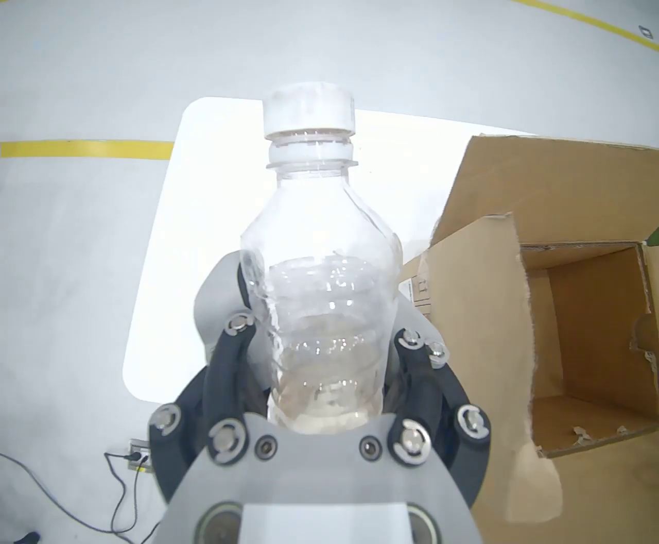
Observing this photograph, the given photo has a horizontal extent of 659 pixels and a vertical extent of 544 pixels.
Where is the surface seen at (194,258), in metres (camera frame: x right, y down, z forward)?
(-0.228, -0.029, 0.438)

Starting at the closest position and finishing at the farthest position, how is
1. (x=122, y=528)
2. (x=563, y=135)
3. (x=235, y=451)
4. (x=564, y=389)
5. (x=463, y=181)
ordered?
(x=235, y=451) < (x=463, y=181) < (x=564, y=389) < (x=122, y=528) < (x=563, y=135)

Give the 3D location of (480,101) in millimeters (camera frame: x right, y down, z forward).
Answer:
(832, -902, 1214)

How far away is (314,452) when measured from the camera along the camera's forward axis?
0.057 meters

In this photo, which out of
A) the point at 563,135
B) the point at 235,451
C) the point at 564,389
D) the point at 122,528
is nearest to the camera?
the point at 235,451

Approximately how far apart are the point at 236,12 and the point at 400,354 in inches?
78.71

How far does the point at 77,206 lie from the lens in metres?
1.082

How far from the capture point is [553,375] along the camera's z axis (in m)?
0.401

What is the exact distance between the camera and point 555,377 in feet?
1.311

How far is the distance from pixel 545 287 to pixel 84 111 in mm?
2003

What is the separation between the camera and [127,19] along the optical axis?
1.275m

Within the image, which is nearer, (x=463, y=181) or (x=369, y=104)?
(x=463, y=181)

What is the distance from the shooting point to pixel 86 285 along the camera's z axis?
40.25 inches

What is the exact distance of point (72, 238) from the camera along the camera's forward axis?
41.57 inches

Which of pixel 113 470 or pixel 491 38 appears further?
pixel 491 38

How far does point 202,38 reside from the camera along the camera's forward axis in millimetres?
1249

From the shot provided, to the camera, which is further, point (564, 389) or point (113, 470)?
point (113, 470)

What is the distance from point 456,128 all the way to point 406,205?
0.208 m

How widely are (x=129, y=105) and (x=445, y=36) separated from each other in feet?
5.749

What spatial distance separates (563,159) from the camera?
20.4cm

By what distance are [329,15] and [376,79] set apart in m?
0.518

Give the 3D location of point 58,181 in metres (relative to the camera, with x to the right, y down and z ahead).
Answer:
(-1.282, -0.454, 1.101)

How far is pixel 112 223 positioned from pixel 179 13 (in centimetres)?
131.0
